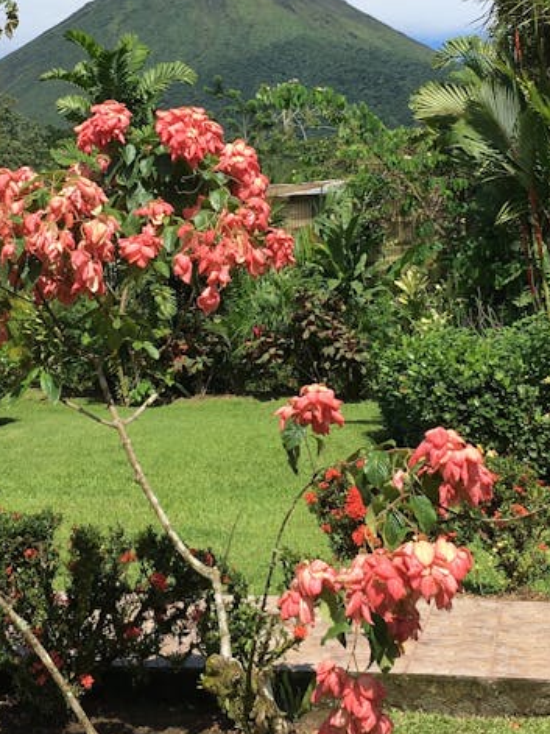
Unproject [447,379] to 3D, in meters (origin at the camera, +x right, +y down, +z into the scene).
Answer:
(1.38, 0.08, 9.18)

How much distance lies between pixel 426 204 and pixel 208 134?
12469 mm

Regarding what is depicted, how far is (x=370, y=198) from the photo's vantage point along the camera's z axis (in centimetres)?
1611

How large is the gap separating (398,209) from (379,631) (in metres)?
13.8

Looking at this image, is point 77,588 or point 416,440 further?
point 416,440

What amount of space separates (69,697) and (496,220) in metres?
10.2

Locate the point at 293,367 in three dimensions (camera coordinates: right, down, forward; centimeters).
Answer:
(22, -2, 1403)

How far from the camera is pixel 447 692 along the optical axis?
180 inches

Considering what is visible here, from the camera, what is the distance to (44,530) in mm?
4726

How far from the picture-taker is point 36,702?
15.1 ft

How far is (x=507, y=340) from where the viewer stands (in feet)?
30.1

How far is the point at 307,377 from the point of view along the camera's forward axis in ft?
46.1

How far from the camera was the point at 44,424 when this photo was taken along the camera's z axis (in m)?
12.9

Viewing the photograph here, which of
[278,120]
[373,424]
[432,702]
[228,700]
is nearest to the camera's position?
[228,700]

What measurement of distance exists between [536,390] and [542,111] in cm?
310

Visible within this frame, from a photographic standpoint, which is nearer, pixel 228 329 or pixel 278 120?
pixel 228 329

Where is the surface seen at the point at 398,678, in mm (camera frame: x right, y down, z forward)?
(469, 1190, 4572)

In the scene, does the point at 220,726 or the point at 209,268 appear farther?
the point at 220,726

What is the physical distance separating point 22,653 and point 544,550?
2.98 metres

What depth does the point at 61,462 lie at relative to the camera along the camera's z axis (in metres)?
10.4

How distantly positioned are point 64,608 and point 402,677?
137 cm

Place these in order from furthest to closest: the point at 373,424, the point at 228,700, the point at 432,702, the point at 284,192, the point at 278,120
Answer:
the point at 278,120
the point at 284,192
the point at 373,424
the point at 432,702
the point at 228,700

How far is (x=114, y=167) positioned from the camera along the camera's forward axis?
343cm
